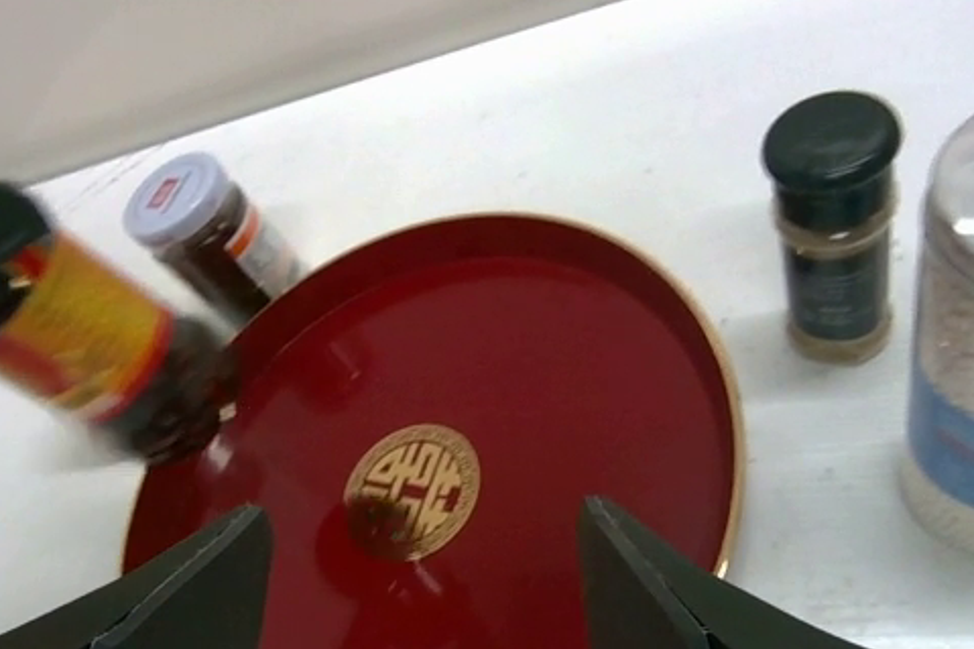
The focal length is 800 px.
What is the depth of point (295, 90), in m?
0.656
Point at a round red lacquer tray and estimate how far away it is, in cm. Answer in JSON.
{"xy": [474, 373], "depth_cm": 39.6}
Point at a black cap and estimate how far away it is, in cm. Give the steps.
Location: (832, 145)
Edges: (831, 92), (831, 230)
Size in the image = 230 - 92 = 138 px
True size ~ 4.5 cm
Distance from the camera = focal length * true size / size in the image = 800 * 4.5 / 138 = 26.1 cm
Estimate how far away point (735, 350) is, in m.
0.347
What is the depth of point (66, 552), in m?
0.457
